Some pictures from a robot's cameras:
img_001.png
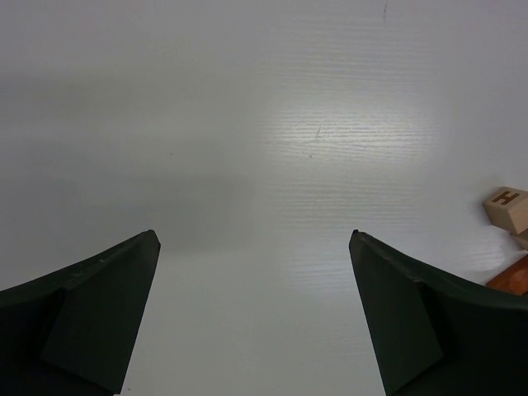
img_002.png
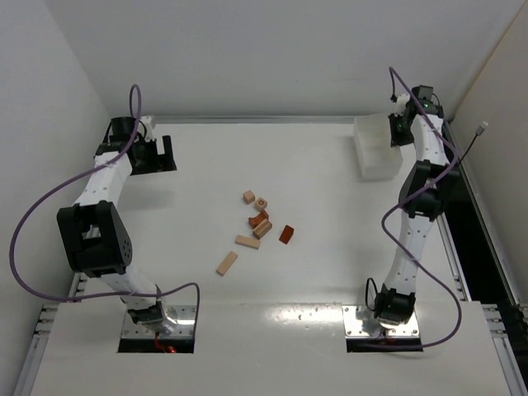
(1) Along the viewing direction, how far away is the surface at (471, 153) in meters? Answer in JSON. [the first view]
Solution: {"estimate_m": 0.306}
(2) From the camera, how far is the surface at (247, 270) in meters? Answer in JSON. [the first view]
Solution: {"estimate_m": 0.297}
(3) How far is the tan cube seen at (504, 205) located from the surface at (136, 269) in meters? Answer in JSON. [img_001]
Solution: {"estimate_m": 0.324}
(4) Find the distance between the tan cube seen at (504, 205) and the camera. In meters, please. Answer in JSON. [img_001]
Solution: {"estimate_m": 0.299}
